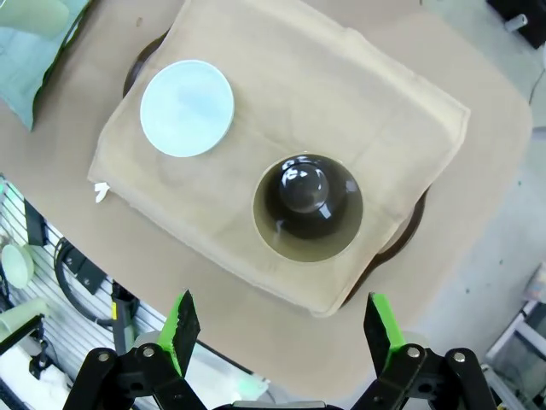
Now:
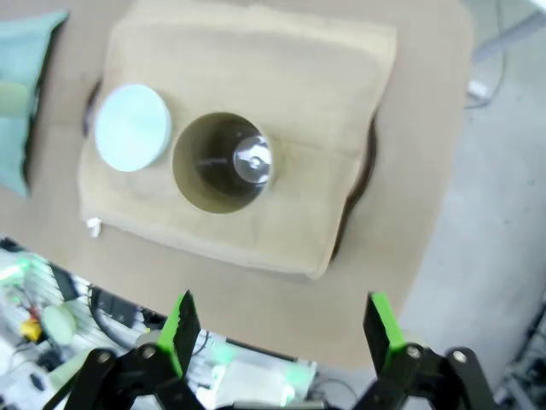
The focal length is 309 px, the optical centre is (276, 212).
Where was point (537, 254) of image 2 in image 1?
[485, 328]
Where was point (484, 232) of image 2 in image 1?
[444, 294]
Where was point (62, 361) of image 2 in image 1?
[9, 305]
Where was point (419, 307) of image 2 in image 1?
hidden
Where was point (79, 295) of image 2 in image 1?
[47, 243]
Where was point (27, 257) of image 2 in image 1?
[2, 184]
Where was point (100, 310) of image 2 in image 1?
[64, 265]
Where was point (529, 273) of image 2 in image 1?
[472, 343]
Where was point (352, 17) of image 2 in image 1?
[440, 86]
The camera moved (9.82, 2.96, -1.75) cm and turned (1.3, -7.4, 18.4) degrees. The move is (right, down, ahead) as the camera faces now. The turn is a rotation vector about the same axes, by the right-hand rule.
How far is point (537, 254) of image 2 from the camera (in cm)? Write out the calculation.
Same point in image 1: (485, 328)
Lens distortion: too large to triangulate
Depth ~ 115.0 cm
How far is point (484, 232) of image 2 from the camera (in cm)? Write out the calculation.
Same point in image 1: (444, 294)
Lens distortion: too large to triangulate
Depth ~ 118.4 cm
